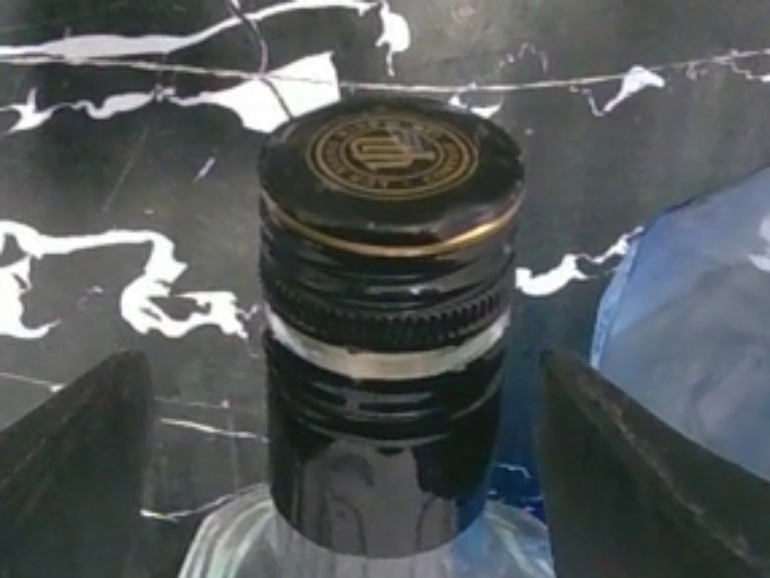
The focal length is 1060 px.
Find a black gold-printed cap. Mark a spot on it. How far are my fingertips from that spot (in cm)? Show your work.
Where the fingertips would meet: pixel (339, 368), depth ≈ 14.9 cm
Black gold-printed cap: pixel (387, 190), depth ≈ 10.8 cm
Forward = object depth − fingertip depth = 10.8 − 14.9 = -4.1 cm
Right of the fingertips ≈ 0.5 cm
Down from the fingertips ≈ -2.3 cm
Total distance = √(forward² + right² + down²) = √((-4.1)² + 0.5² + (-2.3)²) = 4.7 cm
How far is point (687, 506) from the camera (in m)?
0.088
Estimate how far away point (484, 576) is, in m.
0.141
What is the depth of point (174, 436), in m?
0.201
